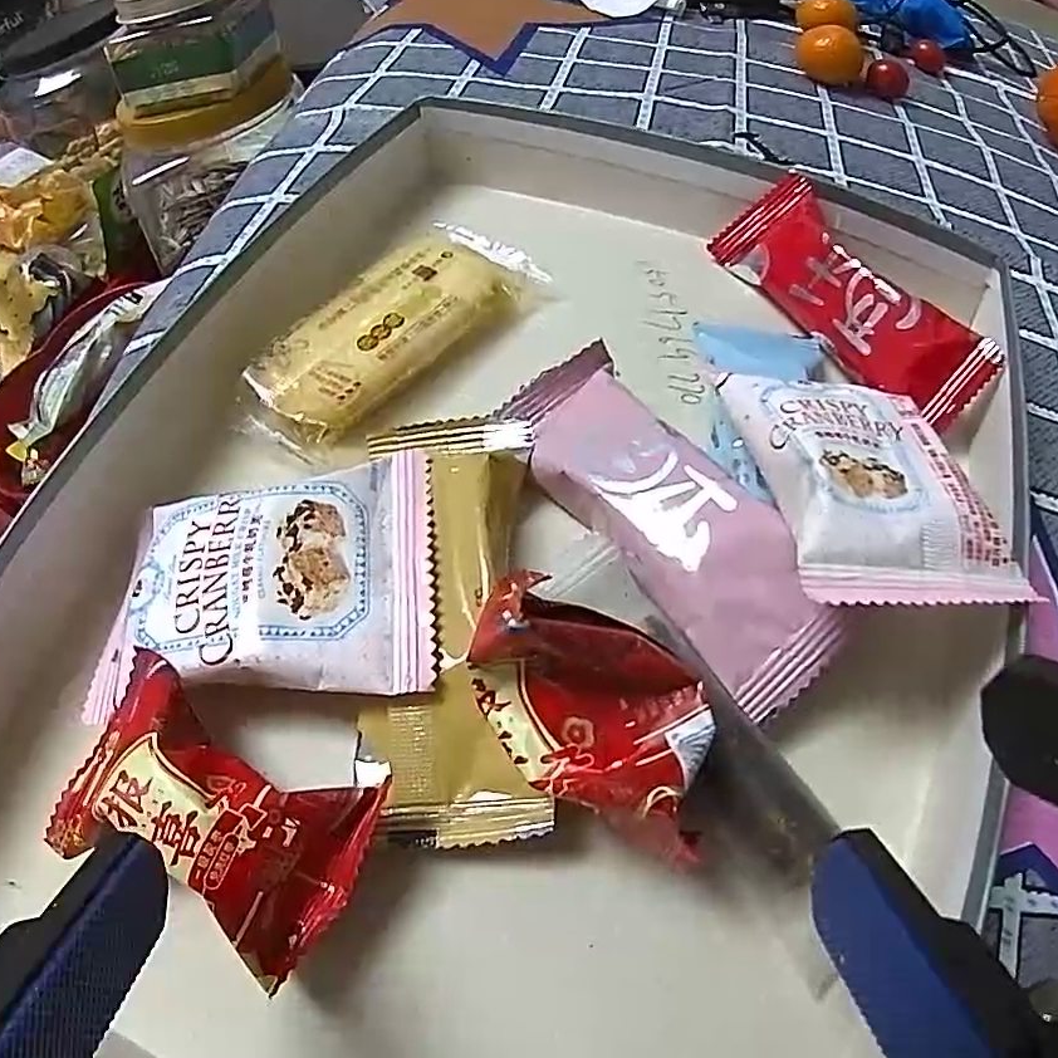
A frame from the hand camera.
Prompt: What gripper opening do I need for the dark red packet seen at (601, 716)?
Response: 4.1 cm

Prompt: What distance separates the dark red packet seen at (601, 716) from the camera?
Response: 12.7 cm

